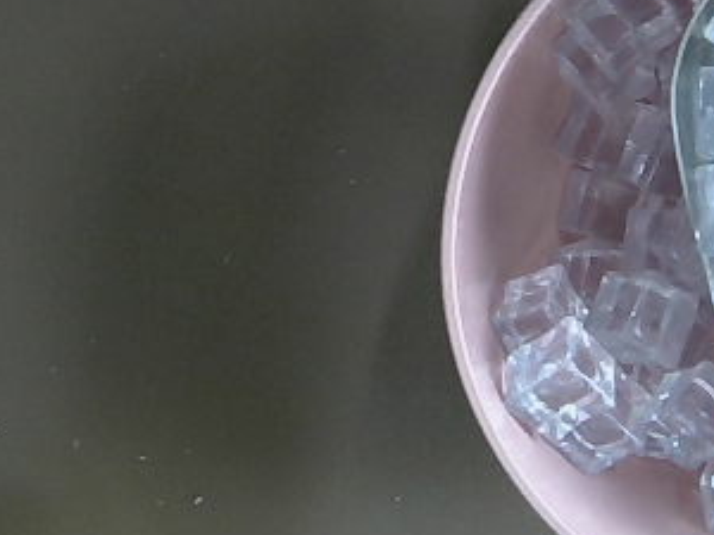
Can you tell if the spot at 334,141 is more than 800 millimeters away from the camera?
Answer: No.
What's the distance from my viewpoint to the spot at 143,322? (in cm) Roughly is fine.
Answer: Approximately 38 centimeters.
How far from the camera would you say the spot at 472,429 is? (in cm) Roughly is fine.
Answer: Approximately 38 centimeters.
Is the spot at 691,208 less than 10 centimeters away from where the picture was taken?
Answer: No.
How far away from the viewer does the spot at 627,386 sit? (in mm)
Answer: Approximately 313 millimeters.
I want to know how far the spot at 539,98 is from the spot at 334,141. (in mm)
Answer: Approximately 77 millimeters.
